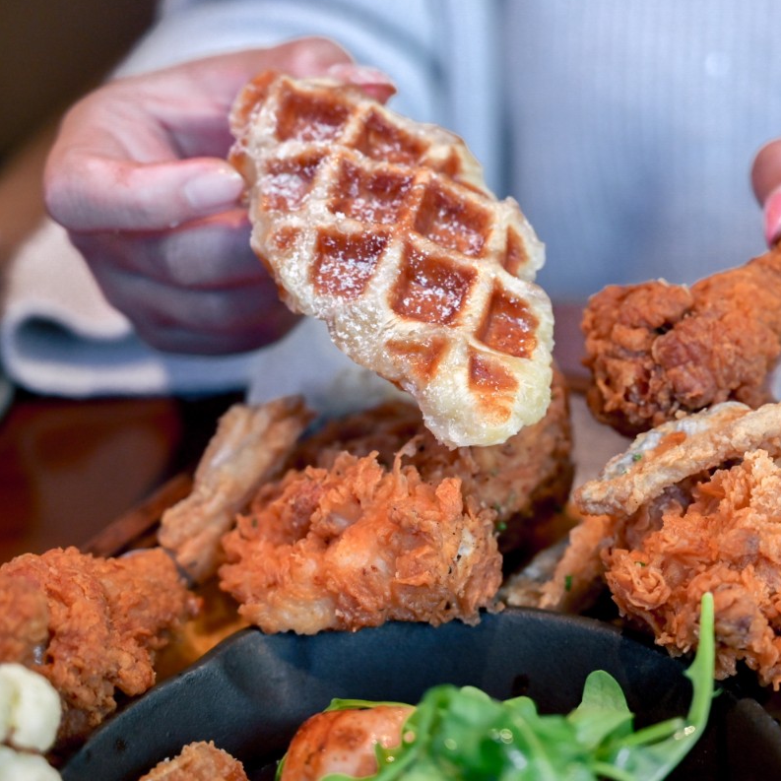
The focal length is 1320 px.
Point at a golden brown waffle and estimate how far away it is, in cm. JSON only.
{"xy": [397, 253], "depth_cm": 35.7}
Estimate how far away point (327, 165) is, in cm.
37.2
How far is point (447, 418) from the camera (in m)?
0.328
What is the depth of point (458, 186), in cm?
38.1
